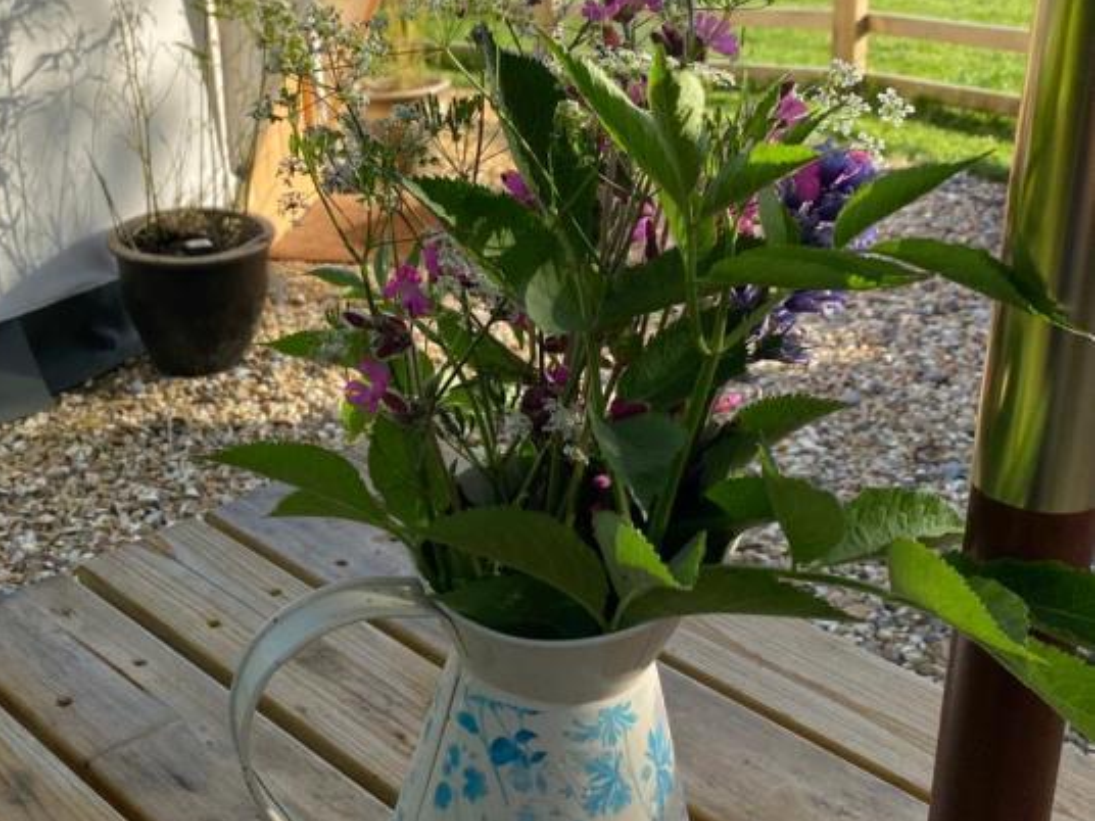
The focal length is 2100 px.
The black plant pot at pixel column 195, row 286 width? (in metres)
0.320 m
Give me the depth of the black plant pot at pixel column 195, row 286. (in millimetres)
3998 mm
